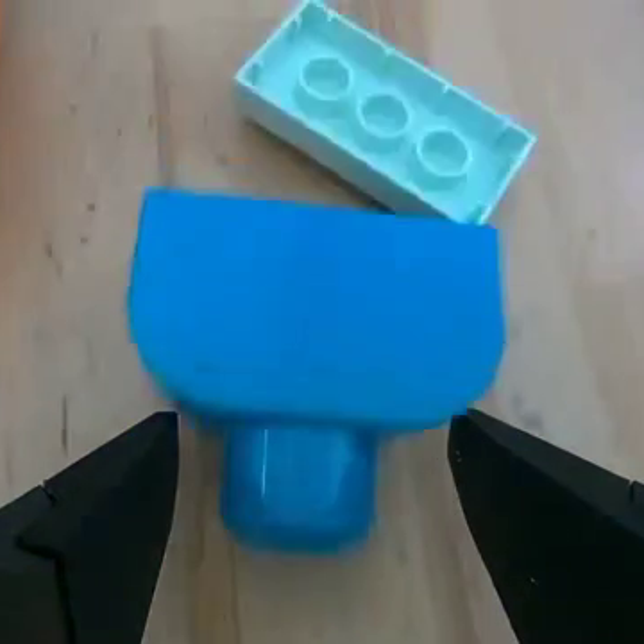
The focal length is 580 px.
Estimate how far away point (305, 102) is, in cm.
12.8
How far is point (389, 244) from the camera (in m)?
0.098
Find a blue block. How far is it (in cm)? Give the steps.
Location: (424, 149)
Edges: (262, 48), (501, 195)
Apparent size = √((501 − 262)² + (195 − 48)²) = 281 px
Actual size ≈ 6.3 cm
Depth = focal length × actual size ÷ apparent size = 580 × 6.3 ÷ 281 = 13.0 cm
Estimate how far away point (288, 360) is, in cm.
9.1
